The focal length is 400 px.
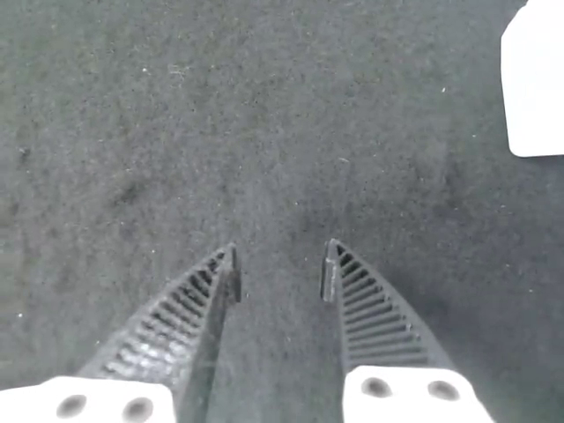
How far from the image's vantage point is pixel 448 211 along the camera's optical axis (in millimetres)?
141

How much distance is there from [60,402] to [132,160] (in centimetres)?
11.4

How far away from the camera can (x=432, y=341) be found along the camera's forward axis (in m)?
0.090

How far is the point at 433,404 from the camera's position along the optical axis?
0.073m

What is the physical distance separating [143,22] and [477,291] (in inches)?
6.81

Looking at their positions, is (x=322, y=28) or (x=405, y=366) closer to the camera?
(x=405, y=366)

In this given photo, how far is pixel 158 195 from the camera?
0.543 ft

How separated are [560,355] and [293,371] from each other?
0.088 meters

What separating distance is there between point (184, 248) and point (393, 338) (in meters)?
0.094

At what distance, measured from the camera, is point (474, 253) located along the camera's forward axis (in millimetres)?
137

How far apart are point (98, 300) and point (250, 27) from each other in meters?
0.129

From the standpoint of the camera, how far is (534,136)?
13.4 cm

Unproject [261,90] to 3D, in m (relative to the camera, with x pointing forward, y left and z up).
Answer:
(0.162, 0.006, 0.047)

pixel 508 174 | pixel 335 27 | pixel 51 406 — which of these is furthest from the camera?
pixel 335 27

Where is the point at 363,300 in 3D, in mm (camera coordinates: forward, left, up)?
(103, -22, -24)

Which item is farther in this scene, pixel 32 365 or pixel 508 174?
pixel 32 365

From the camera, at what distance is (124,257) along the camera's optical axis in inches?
6.48

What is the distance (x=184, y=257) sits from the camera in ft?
0.522

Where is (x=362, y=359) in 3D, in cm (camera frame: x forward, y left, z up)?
(8.6, -1.8, -3.3)

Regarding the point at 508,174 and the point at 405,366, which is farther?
the point at 508,174

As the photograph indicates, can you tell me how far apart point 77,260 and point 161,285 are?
0.040 m

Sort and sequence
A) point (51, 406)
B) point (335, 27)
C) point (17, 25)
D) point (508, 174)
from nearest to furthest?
point (51, 406) < point (508, 174) < point (335, 27) < point (17, 25)

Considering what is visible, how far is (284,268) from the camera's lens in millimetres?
150
